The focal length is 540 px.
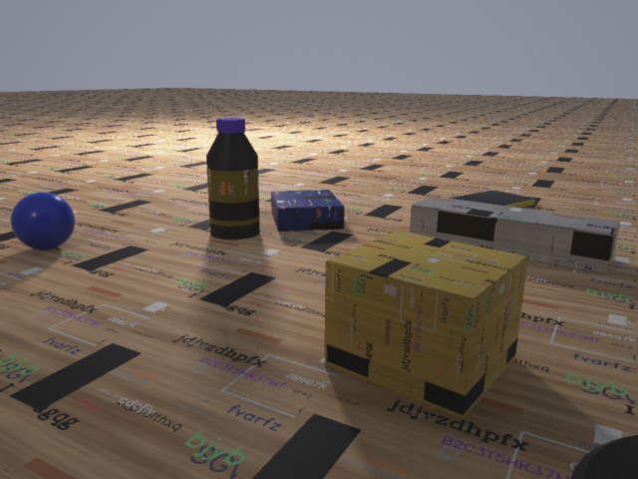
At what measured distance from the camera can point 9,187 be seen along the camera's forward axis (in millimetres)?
825

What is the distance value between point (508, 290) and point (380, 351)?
0.08 m

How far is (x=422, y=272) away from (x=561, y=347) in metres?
0.13

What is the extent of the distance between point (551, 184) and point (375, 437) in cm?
73.1

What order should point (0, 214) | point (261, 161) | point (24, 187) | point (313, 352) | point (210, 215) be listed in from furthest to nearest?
1. point (261, 161)
2. point (24, 187)
3. point (0, 214)
4. point (210, 215)
5. point (313, 352)

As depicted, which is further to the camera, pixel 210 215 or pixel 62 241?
pixel 210 215

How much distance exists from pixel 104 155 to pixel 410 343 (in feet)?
3.38

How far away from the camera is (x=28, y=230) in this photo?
50.4 centimetres

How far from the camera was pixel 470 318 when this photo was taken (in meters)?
0.26

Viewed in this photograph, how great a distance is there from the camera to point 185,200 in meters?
0.75

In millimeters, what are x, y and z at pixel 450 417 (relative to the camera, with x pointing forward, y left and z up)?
(278, -68, -92)

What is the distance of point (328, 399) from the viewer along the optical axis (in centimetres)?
29.2

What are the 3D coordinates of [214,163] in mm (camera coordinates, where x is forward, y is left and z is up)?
(551, 107, 78)

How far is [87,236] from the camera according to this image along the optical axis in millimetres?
581

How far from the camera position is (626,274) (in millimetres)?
479

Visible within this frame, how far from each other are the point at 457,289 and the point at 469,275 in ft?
0.07

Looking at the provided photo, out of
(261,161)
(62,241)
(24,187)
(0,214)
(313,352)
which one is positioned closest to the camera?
(313,352)

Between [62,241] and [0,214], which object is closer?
[62,241]

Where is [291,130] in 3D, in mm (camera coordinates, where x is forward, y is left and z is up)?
(1678, 85, 340)

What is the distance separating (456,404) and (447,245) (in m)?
0.10

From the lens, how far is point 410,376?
0.29 metres

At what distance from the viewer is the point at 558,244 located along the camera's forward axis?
0.49m

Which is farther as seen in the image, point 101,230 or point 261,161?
point 261,161
